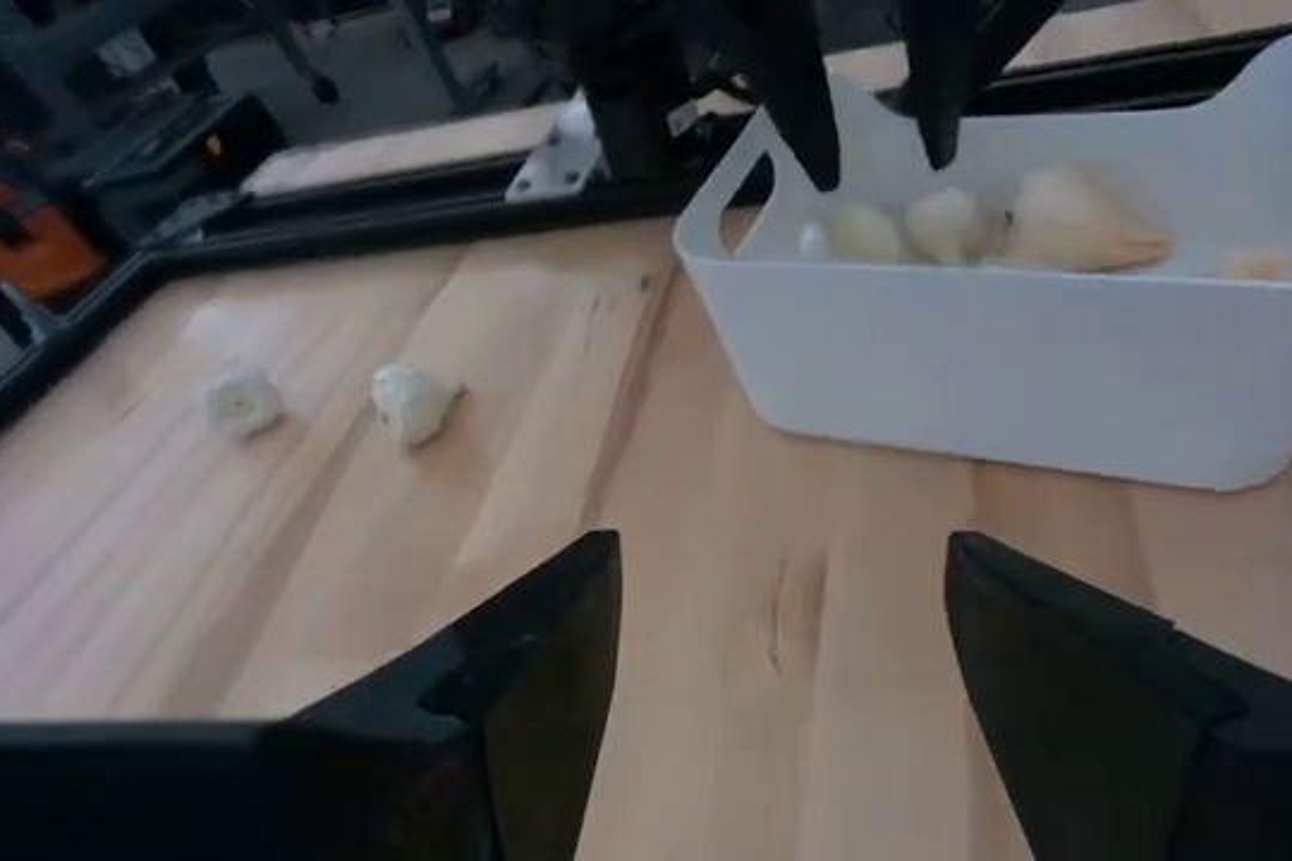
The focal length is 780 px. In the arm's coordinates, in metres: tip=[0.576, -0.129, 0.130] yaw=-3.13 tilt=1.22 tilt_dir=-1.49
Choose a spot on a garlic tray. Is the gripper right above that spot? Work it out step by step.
Garlic tray: pixel (1077, 312)
Going straight down, the gripper lands: below the picture
Gap right in the picture ~ 0.075 m
Gap up in the picture ~ 0.101 m
Picture right, in the arm's axes = (cos(yaw), sin(yaw)) = (cos(-3.13), sin(-3.13)) = (-1.000, -0.012)
Picture up, in the arm's axes = (-sin(yaw), cos(yaw)) = (0.012, -1.000)
Move = gap right * picture right + gap up * picture up = 0.075 * (-1.000, -0.012) + 0.101 * (0.012, -1.000) = (-0.074, -0.102) m
New position = tip + move = (0.576, -0.129) + (-0.074, -0.102) = (0.502, -0.231) m
Length of the move = sqrt((-0.074)**2 + (-0.102)**2) = 0.126 m
Lined up (within 0.02 m)? 0.126 >= 0.02, so no
